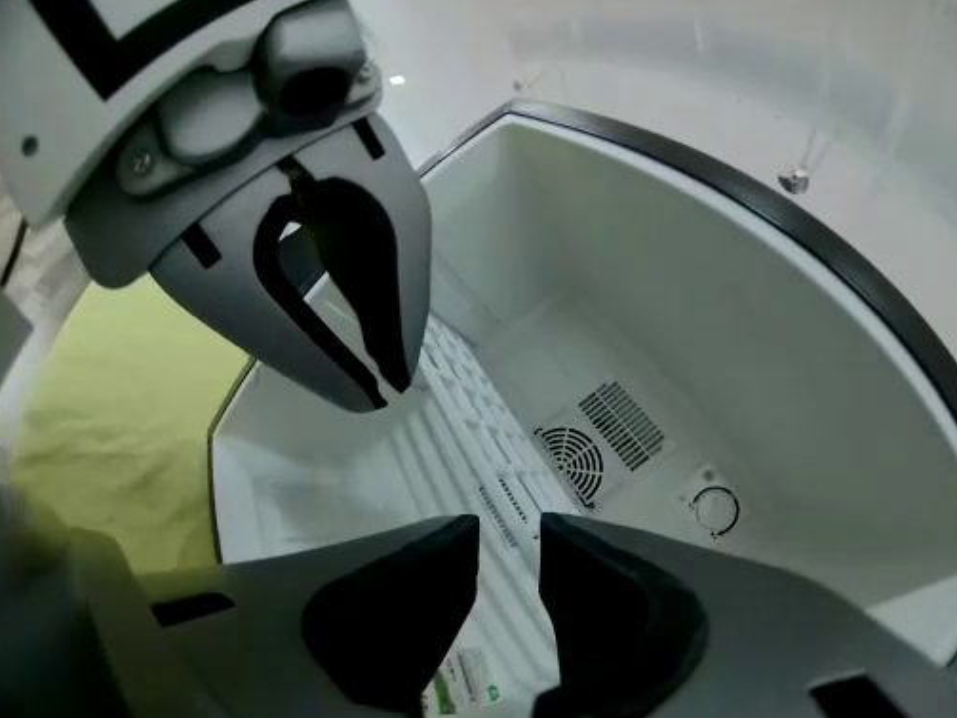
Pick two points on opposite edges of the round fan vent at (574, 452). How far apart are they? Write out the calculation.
Physical size ≈ 7.5 cm
Endpoints: (556, 426), (598, 488)
Size in pixels = √((598 - 556)² + (488 - 426)²) = 75 px
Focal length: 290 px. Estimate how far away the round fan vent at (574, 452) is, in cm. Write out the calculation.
Distance from the camera = focal length · physical size / size in pixels = 290 · 7.5 / 75 = 29.0 cm
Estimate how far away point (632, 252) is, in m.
0.175
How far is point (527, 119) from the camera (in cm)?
16.4
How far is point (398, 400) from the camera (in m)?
0.339
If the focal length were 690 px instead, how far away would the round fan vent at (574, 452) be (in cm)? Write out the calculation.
Distance from the camera = focal length · physical size / size in pixels = 690 · 7.5 / 75 = 69.0 cm
